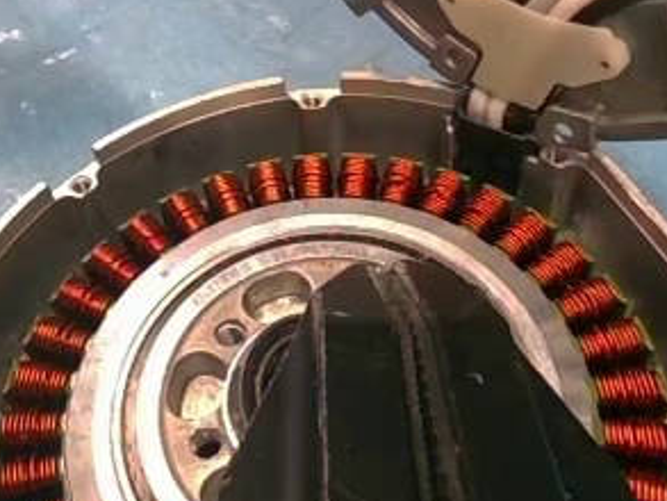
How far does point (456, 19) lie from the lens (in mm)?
115

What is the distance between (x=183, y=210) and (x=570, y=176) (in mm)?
52

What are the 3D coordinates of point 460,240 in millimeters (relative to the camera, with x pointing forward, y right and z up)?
(110, 15, 1)

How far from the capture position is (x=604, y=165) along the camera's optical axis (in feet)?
0.378

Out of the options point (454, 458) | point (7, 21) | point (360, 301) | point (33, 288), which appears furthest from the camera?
point (7, 21)

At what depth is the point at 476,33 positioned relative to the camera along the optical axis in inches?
4.50

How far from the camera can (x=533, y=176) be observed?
4.84 inches

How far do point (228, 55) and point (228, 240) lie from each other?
0.244ft

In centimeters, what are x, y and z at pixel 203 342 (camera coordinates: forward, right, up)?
(11.1, -1.6, -1.1)

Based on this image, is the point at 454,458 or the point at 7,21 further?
the point at 7,21

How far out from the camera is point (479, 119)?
0.122 m

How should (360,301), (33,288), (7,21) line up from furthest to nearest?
(7,21)
(33,288)
(360,301)

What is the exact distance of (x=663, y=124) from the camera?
0.110 metres

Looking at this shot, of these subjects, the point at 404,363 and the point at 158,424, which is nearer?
the point at 404,363

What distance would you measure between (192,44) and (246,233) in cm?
8.0

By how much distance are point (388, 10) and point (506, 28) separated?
1.8 cm

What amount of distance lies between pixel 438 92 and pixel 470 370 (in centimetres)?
5.4

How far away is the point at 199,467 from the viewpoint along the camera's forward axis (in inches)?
4.22

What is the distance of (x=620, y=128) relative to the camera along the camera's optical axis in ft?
0.373

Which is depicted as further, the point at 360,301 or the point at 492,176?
the point at 492,176

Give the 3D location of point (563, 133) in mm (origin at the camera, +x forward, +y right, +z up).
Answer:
(117, 30, 15)

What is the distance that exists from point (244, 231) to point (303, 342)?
3.5 centimetres

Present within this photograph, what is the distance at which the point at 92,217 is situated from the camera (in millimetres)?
120
